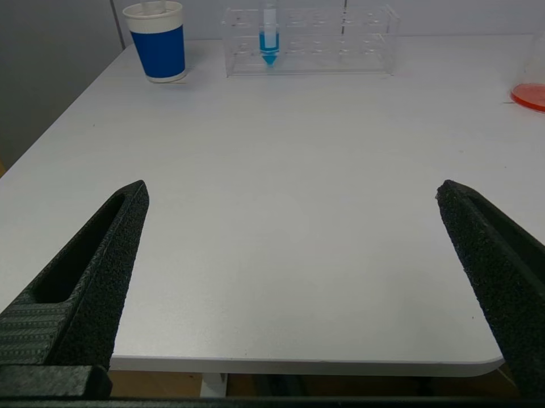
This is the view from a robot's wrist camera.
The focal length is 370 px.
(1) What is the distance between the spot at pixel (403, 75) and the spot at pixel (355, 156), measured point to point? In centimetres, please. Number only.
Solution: 23.7
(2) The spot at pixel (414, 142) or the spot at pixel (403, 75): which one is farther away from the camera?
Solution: spot at pixel (403, 75)
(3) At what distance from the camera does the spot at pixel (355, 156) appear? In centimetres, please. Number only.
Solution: 37.4
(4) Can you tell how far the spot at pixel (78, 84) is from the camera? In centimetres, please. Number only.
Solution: 77.3
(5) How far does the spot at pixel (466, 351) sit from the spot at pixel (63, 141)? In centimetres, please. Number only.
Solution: 43.2
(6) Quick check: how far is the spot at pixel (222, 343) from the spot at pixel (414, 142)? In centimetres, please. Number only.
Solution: 28.9
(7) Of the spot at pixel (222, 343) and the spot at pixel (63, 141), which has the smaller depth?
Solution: spot at pixel (222, 343)
